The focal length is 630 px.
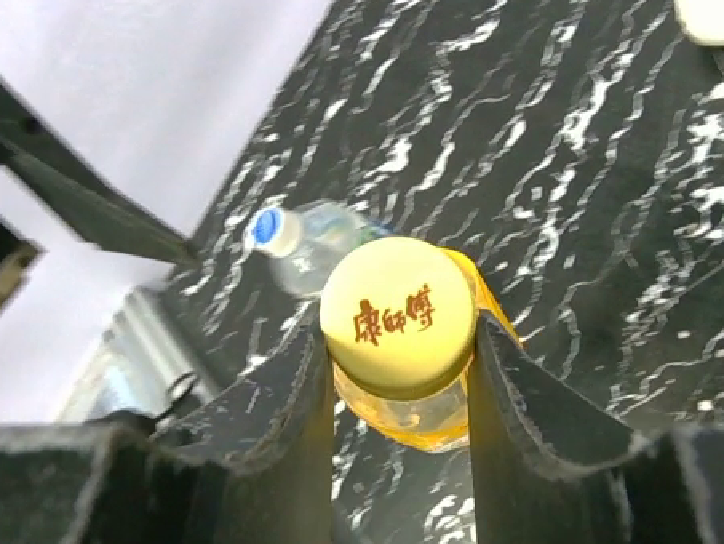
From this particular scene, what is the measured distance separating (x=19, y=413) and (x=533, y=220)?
729mm

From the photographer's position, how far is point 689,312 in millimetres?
417

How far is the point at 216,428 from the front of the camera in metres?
0.081

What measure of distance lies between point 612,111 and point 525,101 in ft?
0.278

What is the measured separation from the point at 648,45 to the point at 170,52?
52.2cm

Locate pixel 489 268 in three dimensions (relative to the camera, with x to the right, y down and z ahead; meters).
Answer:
(0.110, -0.004, 0.529)

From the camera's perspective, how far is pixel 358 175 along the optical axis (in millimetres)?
657

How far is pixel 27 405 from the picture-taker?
0.872 m

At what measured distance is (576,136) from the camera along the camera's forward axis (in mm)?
506

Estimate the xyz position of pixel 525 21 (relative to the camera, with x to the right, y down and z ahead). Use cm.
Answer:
(15.4, -23.7, 56.9)

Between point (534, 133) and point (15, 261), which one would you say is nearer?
point (15, 261)

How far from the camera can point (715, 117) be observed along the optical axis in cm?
43.6

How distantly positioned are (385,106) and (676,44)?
0.963ft

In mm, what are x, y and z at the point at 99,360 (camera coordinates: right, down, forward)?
(-347, 117, 869)

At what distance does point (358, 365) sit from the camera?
119 millimetres

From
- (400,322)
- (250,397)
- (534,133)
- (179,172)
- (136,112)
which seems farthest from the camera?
(179,172)

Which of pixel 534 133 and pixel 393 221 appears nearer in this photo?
pixel 534 133

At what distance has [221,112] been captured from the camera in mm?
801

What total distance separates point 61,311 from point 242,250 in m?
0.265

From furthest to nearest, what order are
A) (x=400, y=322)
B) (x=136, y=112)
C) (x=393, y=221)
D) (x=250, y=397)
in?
(x=136, y=112)
(x=393, y=221)
(x=400, y=322)
(x=250, y=397)

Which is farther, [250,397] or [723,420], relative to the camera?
[723,420]

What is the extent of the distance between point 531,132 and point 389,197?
0.157m

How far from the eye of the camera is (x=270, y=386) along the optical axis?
96mm
